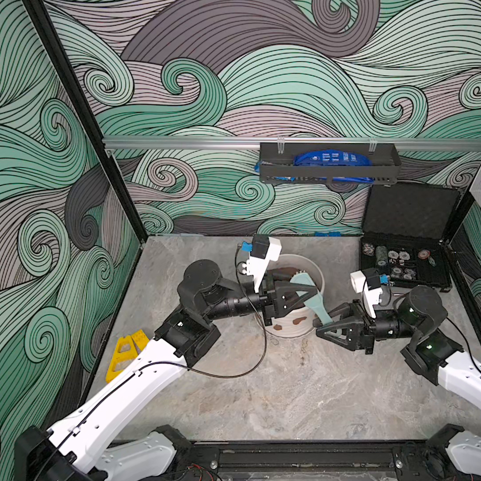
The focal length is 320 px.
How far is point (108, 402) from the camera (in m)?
0.433
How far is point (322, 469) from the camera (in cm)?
74.4
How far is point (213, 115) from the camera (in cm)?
92.6
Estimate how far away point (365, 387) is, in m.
0.869
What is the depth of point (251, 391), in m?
0.858
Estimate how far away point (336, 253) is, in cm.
119.3
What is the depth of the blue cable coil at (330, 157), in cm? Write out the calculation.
Edge pixels: (292, 157), (368, 157)
True span ≈ 22.5 cm
Span in pixels = 368 - 292 = 76 px
Depth = focal length × true span / span in pixels = 320 × 22.5 / 76 = 94.7 cm
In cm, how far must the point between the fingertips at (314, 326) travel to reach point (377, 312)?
12.0
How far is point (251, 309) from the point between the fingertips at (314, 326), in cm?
13.8
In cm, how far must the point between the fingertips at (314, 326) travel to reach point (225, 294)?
19.1
